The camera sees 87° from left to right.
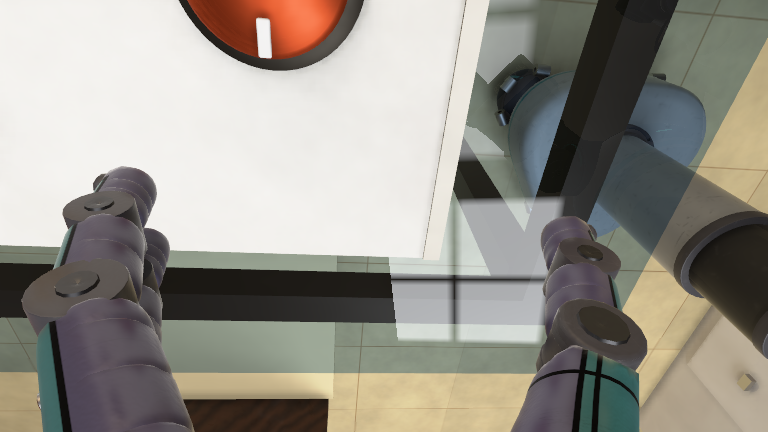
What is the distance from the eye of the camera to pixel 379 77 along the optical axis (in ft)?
0.940

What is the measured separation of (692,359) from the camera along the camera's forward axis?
1592 mm

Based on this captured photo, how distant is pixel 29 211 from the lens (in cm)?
32.5

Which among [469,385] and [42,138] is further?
[469,385]

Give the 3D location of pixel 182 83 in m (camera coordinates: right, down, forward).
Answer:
(-0.141, -0.092, 0.281)

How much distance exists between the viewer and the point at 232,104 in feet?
0.952

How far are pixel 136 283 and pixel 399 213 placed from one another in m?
0.291

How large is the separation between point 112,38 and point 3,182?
155 mm

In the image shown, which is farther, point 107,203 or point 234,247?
point 234,247

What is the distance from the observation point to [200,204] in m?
0.331

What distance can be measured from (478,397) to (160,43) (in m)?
1.823

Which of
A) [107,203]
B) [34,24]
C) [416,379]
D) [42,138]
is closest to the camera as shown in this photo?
[107,203]

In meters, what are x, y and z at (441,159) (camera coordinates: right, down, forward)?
(0.046, -0.045, 0.320)

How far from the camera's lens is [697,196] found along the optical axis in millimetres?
625

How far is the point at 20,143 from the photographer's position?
0.296 m

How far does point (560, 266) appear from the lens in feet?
0.272

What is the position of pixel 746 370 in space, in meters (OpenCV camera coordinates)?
(1.243, 0.530, 1.379)

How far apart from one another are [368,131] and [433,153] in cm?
5.5

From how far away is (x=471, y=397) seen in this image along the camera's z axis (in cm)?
174.5

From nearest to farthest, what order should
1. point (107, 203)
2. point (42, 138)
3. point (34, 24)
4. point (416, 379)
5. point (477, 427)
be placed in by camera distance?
1. point (107, 203)
2. point (34, 24)
3. point (42, 138)
4. point (416, 379)
5. point (477, 427)

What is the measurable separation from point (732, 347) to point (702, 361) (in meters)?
0.149

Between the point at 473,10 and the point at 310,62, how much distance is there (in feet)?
0.372
